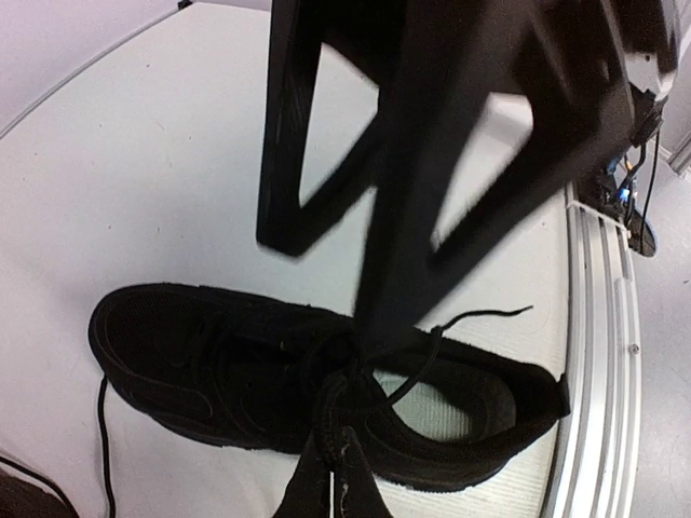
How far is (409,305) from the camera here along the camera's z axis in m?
0.067

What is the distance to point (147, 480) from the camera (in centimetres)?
18.9

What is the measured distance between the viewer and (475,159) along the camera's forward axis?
1.312ft

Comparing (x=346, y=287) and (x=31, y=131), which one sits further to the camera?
(x=31, y=131)

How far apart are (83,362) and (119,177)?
0.623ft

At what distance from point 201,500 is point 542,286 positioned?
1.095ft

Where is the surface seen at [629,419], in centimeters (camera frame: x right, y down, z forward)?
(26.1, 14.8, 23.0)

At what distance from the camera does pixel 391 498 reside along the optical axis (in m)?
0.204

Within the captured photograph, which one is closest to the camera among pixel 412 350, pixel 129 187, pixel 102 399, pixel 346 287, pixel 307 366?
pixel 307 366

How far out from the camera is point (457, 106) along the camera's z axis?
47 mm

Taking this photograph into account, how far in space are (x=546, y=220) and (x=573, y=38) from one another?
14.11 inches

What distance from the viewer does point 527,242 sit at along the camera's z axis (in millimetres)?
340

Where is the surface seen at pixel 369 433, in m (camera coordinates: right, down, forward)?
(0.015, 0.079, 0.147)

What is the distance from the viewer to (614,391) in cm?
24.7

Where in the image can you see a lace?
(431, 357)

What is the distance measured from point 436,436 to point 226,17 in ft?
2.276

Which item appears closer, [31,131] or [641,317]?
[641,317]

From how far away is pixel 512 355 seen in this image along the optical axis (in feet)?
0.889
